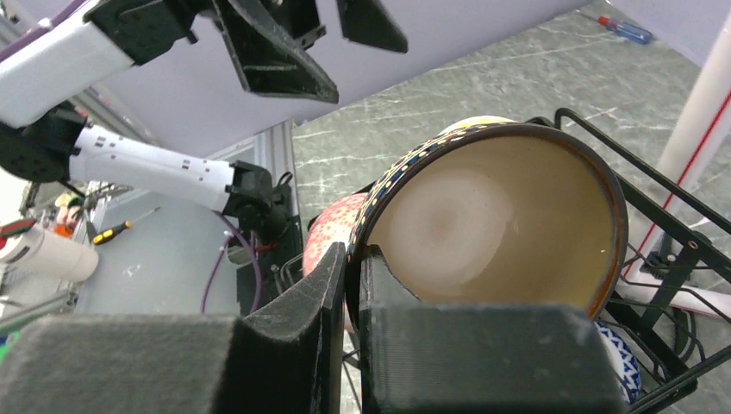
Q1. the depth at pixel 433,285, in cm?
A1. Estimated at 16.9 centimetres.

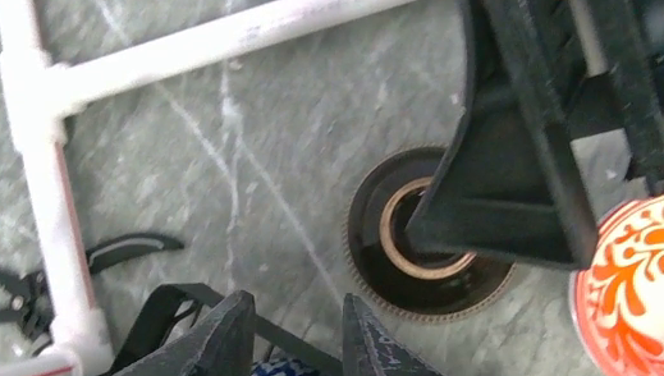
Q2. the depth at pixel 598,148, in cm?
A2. Estimated at 34.1 centimetres.

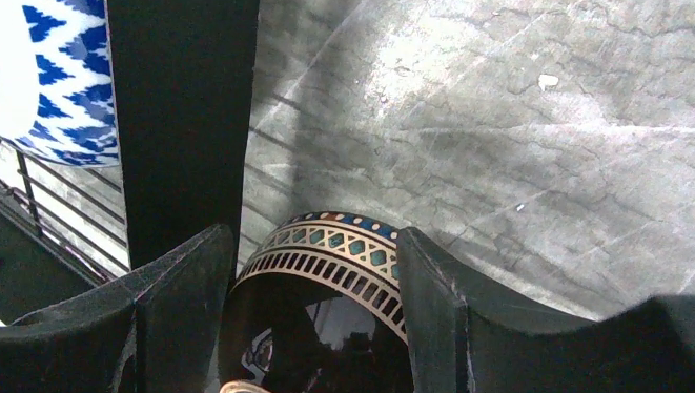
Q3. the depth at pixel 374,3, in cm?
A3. Estimated at 13.2 centimetres.

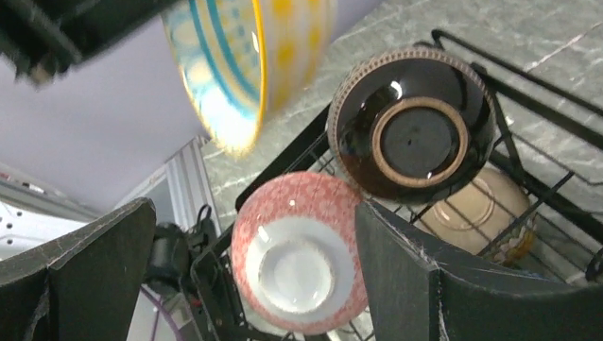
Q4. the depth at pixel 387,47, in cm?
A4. Estimated at 66.5 centimetres.

